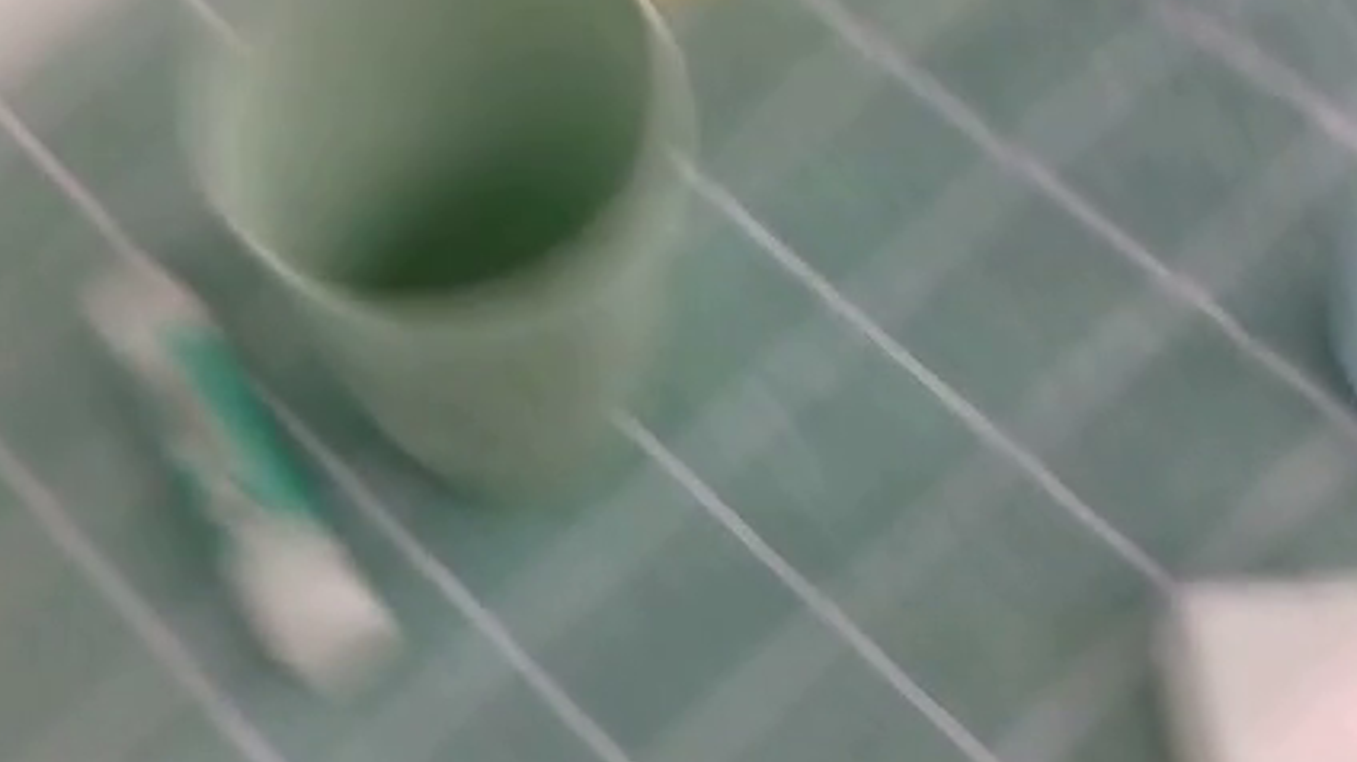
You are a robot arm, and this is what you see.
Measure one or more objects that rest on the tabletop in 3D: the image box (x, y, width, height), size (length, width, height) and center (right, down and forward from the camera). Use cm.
1. white and green marker: [86, 263, 311, 429]; [10.9, 2.3, 2.0]; [-8.9, 1.6, 38.3] cm

